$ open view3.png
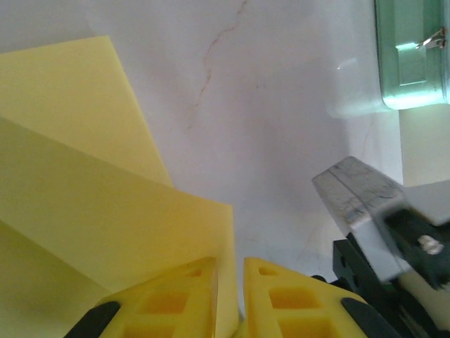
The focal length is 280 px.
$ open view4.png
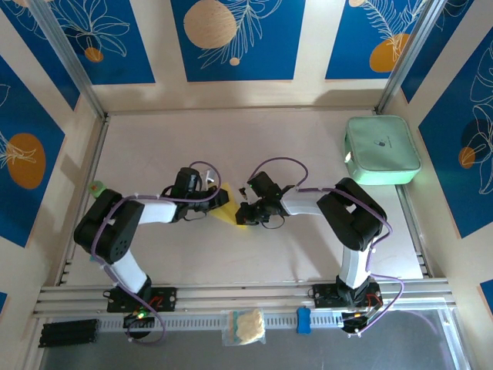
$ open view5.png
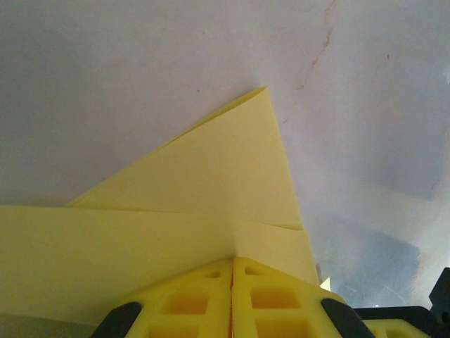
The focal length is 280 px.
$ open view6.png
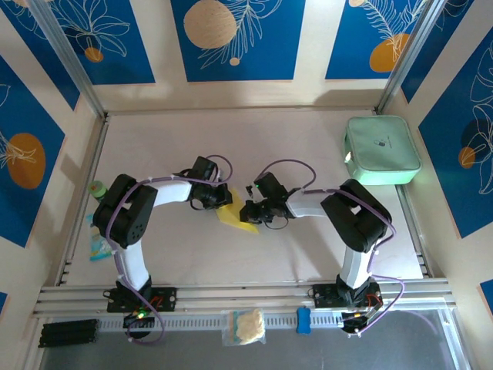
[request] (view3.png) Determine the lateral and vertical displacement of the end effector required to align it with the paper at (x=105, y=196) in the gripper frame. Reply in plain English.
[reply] I'd say 4.5 centimeters left and 1.9 centimeters up.
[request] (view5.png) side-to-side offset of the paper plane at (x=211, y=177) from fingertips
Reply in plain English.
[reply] 0.5 centimeters left, roughly.
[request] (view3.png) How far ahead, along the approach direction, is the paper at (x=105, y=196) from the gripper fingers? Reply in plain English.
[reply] Around 1.6 centimeters forward.
